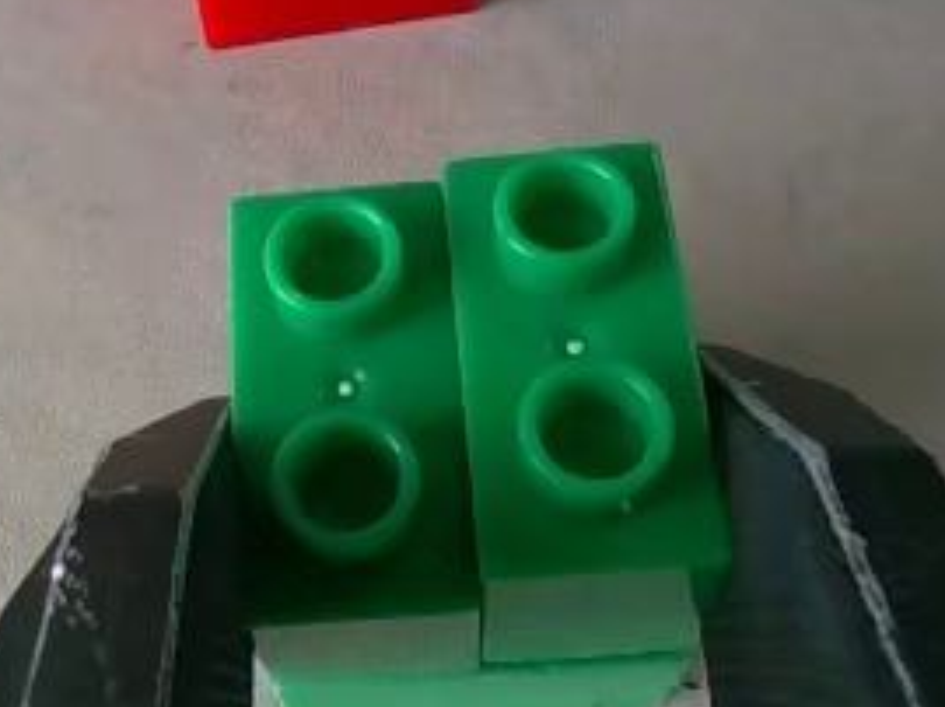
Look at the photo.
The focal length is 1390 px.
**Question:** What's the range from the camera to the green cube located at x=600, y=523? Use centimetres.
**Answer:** 9.2

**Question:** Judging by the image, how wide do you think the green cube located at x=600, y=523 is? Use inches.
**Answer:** 0.6

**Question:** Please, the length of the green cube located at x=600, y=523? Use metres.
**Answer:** 0.038

